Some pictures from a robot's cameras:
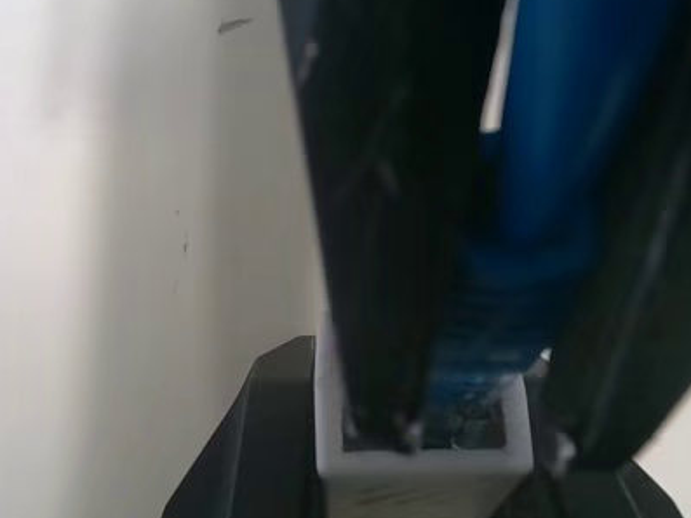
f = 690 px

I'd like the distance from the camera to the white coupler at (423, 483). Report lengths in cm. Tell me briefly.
Close to 7 cm.

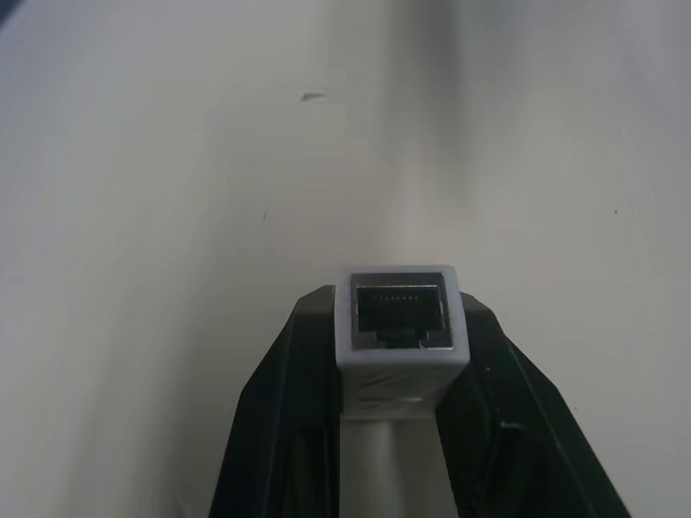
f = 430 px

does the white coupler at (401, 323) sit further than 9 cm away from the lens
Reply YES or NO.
NO.

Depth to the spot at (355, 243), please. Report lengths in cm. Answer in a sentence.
I'd estimate 12 cm.

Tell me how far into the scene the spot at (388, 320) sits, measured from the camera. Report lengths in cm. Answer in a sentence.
Its depth is about 7 cm.

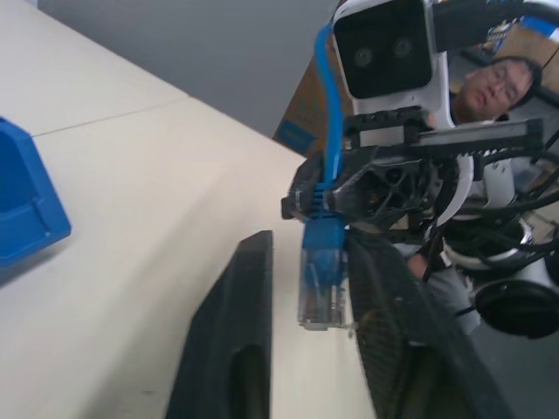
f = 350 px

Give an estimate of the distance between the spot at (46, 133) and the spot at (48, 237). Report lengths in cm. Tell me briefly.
approx 19 cm

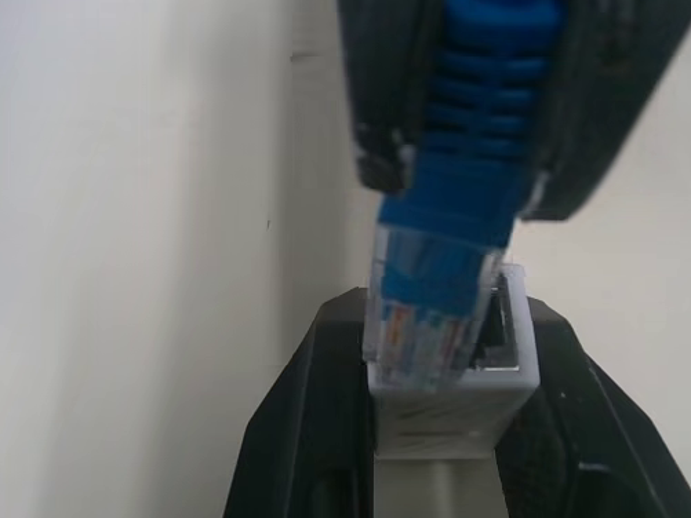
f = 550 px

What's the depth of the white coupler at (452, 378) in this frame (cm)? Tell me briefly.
About 6 cm.

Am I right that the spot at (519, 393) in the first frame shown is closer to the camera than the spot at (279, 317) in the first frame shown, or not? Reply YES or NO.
YES.

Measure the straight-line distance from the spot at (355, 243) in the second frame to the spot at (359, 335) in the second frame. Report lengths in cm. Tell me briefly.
Roughly 5 cm.

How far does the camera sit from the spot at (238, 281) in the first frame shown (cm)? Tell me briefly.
Roughly 11 cm.

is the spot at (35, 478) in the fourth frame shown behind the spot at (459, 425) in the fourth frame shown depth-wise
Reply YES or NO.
YES.

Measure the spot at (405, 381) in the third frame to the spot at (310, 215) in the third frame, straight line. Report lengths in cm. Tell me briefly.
Around 5 cm.

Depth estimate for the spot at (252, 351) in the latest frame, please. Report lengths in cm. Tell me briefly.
Close to 10 cm.

